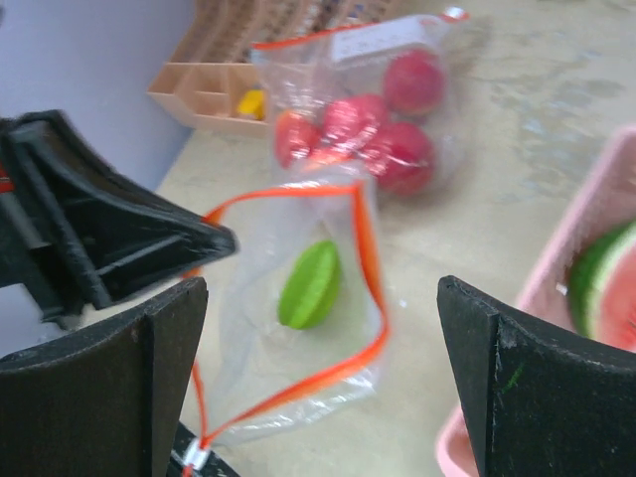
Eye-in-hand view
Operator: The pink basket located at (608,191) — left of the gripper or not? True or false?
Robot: false
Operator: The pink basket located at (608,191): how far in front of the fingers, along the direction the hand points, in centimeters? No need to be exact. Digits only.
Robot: 17
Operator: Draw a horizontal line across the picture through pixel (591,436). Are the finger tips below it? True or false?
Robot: false
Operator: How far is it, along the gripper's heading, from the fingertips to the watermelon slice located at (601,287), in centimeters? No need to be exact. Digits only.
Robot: 7
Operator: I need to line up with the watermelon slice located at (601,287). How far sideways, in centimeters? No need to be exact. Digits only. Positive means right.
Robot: 21
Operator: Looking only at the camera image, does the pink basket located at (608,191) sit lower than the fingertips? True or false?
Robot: false
